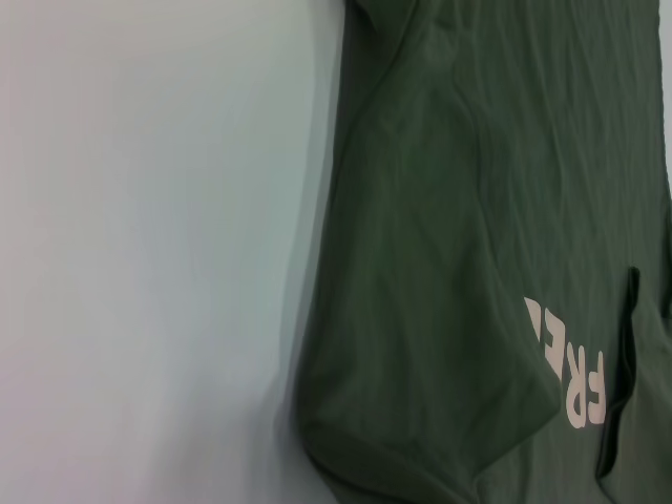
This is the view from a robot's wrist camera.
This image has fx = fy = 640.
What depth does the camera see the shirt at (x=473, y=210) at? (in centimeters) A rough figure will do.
29 cm
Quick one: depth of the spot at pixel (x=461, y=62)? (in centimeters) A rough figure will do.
29 cm
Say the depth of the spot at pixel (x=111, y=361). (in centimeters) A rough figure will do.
15 cm
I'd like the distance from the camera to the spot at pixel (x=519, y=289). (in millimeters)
327 mm
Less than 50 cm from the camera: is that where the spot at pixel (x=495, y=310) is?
Yep
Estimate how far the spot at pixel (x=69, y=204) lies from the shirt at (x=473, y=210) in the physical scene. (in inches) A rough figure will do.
7 in
